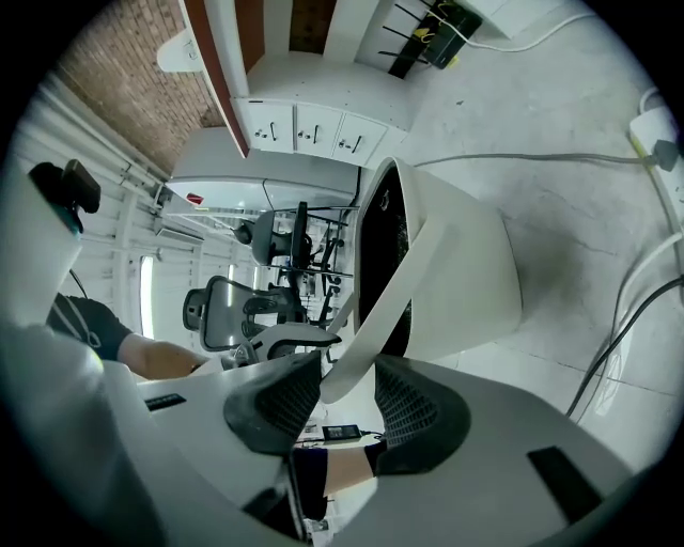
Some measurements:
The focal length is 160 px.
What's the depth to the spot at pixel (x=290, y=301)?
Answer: 1116 mm
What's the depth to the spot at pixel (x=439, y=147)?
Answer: 370 mm
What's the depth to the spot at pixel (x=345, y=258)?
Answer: 1380 mm
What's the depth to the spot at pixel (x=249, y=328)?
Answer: 1008 mm
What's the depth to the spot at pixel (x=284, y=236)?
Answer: 1418 mm
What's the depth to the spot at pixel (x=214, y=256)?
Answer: 3740 mm
